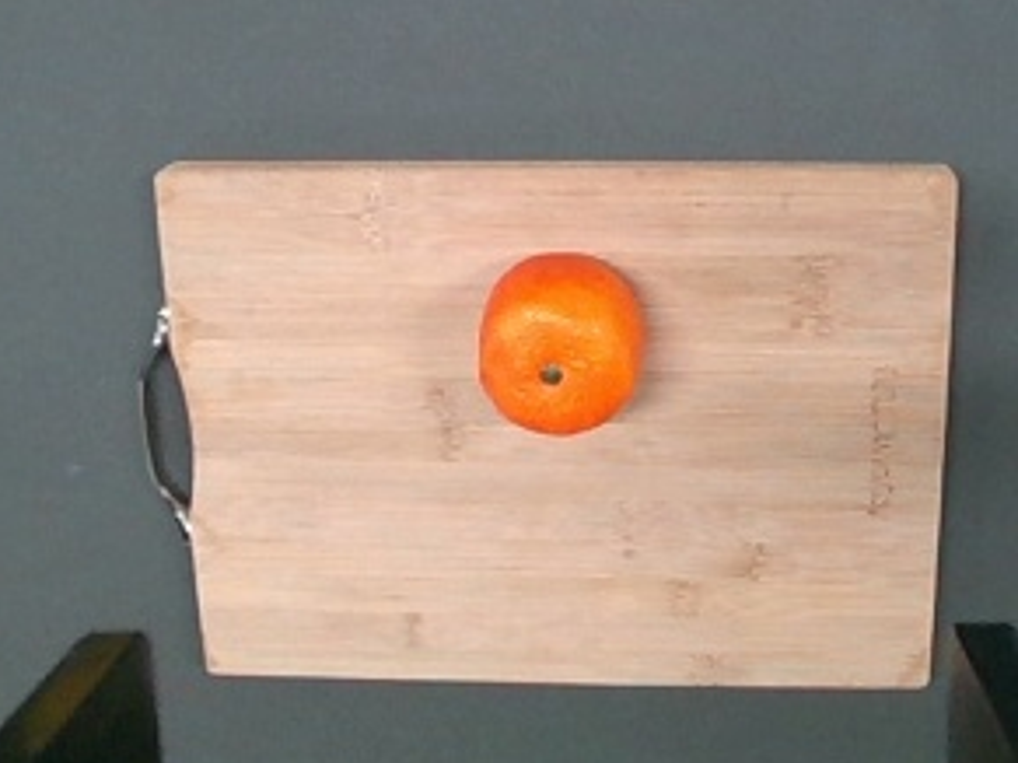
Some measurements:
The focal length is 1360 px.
What does the orange measure across?
=> From the image, the width of the orange is estimated at 62 mm.
